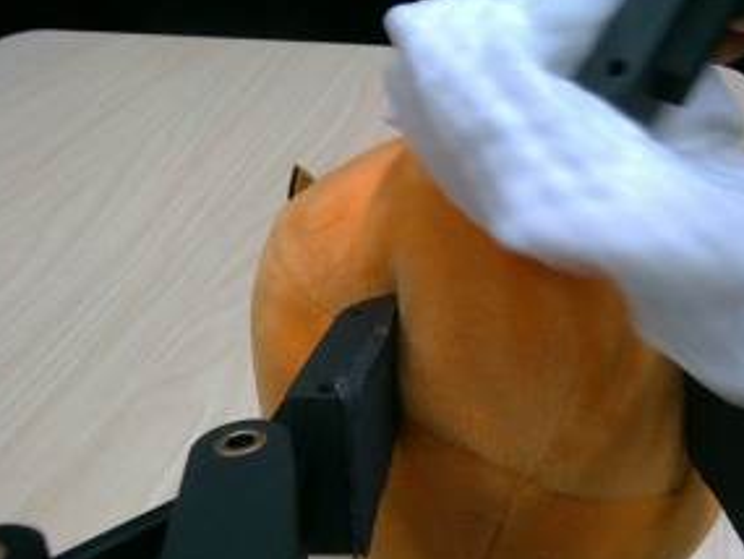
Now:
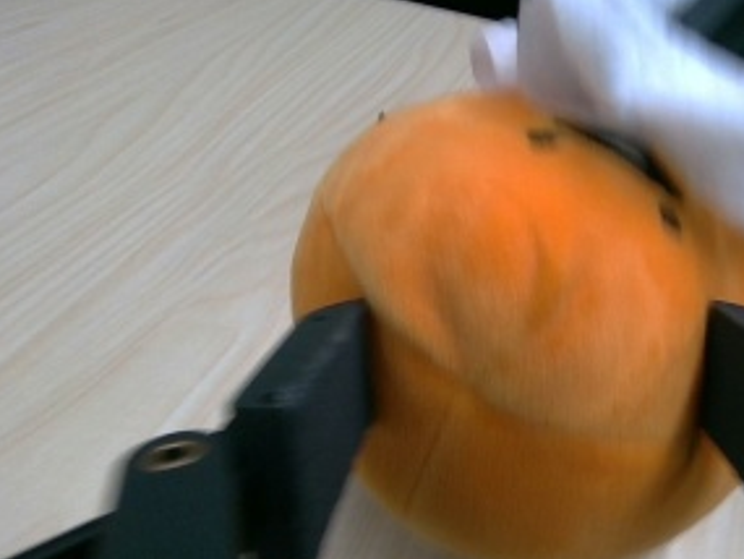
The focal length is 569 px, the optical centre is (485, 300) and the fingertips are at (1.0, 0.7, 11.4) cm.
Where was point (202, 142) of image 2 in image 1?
[151, 220]
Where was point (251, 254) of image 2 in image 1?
[210, 326]
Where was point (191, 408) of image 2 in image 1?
[165, 493]
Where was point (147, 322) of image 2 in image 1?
[113, 412]
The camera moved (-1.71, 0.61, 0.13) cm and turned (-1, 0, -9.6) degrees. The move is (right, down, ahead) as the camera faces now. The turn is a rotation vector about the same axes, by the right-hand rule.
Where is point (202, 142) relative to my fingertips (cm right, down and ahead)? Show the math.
Match in image 1: (151, 220)
Lens distortion: small
With the camera's turn undone = (151, 220) rotated by (1, 0, 9.6) degrees = (169, 155)
Shift in x = 169 - 202 = -33 px
Pixels from centre = 169 - 485 = -316 px
Depth = (focal length · move right - pixels from centre · move ahead) / shift = (569 · (-1.71) - (-316) · 0.13) / (-33) = (-972.99 - (-41.08)) / (-33) = -931.91 / (-33) = 28.2 cm
Right of the camera ≈ -14.2 cm
Down from the camera ≈ -7.9 cm
From the fingertips = (right, down, depth) - fingertips = (-14.2, -7.9, 28.2) - (1.0, 0.7, 11.4) = (-15.2, -8.6, 16.8) cm
If I closed now, would that point be between the fingertips? no
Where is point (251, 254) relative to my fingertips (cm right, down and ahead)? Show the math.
Match in image 1: (210, 326)
Lens distortion: small
With the camera's turn undone = (210, 326) rotated by (1, 0, 9.6) degrees = (210, 270)
Shift in x = 210 - 251 = -41 px
Pixels from centre = 210 - 485 = -275 px
Depth = (focal length · move right - pixels from centre · move ahead) / shift = (569 · (-1.71) - (-275) · 0.13) / (-41) = (-972.99 - (-35.75)) / (-41) = -937.24 / (-41) = 22.9 cm
Right of the camera = (x - centre x) · depth / focal length = (251 - 485) · 22.9 / 569 = -9.4 cm
Down from the camera = (y - centre y) · depth / focal length = (254 - 300) · 22.9 / 569 = -1.9 cm
From the fingertips = (right, down, depth) - fingertips = (-9.4, -1.9, 22.9) - (1.0, 0.7, 11.4) = (-10.4, -2.6, 11.5) cm
If I closed now, would that point be between the fingertips? no
